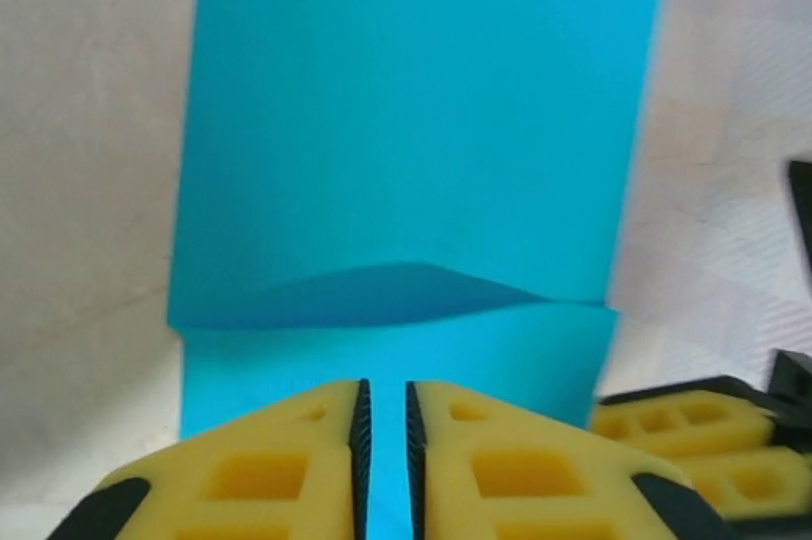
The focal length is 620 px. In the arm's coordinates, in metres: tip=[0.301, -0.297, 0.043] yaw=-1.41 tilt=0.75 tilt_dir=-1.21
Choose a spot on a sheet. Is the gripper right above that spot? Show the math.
Sheet: pixel (423, 69)
Going straight down, the gripper lands at: (296, 345)
Offset right in the image ≈ 0.031 m
Offset up in the image ≈ 0.046 m
Image right, in the arm's axes = (cos(yaw), sin(yaw)) = (cos(-1.41), sin(-1.41)) = (0.160, -0.987)
Image up, in the arm's axes = (-sin(yaw), cos(yaw)) = (0.987, 0.160)
Move = offset right × image right + offset up × image up = 0.031 × (0.160, -0.987) + 0.046 × (0.987, 0.160) = (0.050, -0.023) m
Goal = tip + move = (0.301, -0.297) + (0.050, -0.023) = (0.351, -0.320) m
Length of the move = √(0.050² + (-0.023)²) = 0.055 m
Lined up (within 0.02 m)? 0.055 ≥ 0.02, so no
